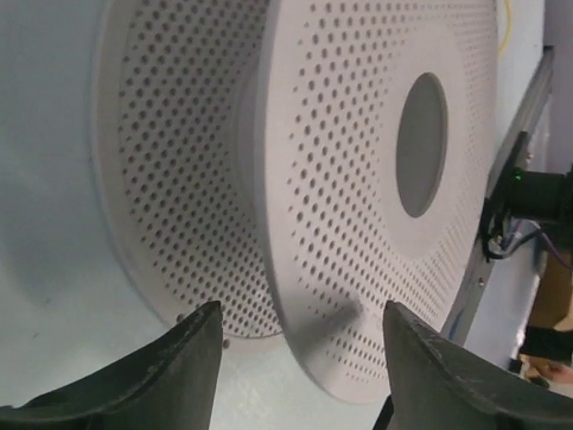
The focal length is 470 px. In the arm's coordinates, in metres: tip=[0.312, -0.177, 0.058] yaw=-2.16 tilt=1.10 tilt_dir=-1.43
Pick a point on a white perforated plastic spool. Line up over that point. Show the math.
White perforated plastic spool: at (352, 38)
Where the gripper would land: (302, 310)
Offset right in the image ≈ -0.001 m
Offset up in the image ≈ 0.079 m
Image right, in the arm's axes = (cos(yaw), sin(yaw)) = (cos(-2.16), sin(-2.16)) = (-0.556, -0.831)
Image up, in the arm's axes = (-sin(yaw), cos(yaw)) = (0.831, -0.556)
Move = offset right × image right + offset up × image up = -0.001 × (-0.556, -0.831) + 0.079 × (0.831, -0.556) = (0.066, -0.043) m
Target = tip + move = (0.312, -0.177) + (0.066, -0.043) = (0.378, -0.220) m
Length of the move = √(0.066² + (-0.043)²) = 0.079 m
Already lined up (within 0.02 m)? 0.079 ≥ 0.02, so no
